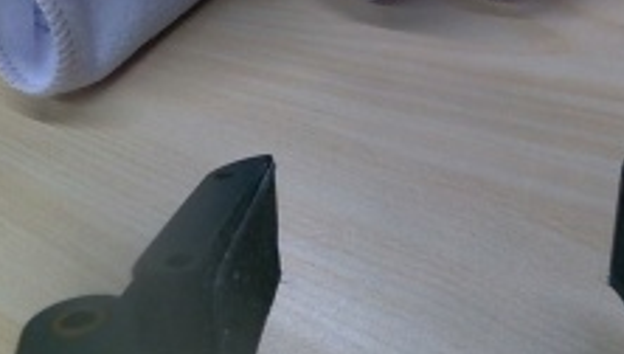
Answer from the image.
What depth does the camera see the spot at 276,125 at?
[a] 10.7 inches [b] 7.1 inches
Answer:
[b] 7.1 inches
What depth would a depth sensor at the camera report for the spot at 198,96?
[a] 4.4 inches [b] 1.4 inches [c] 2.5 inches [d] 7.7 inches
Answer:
[d] 7.7 inches
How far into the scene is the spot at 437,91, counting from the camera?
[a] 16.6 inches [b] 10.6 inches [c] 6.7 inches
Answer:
[c] 6.7 inches
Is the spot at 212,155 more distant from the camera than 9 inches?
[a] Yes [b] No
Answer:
[b] No
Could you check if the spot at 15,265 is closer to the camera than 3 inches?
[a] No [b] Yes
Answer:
[a] No
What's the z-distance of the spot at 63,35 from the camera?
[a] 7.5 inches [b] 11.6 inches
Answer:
[a] 7.5 inches
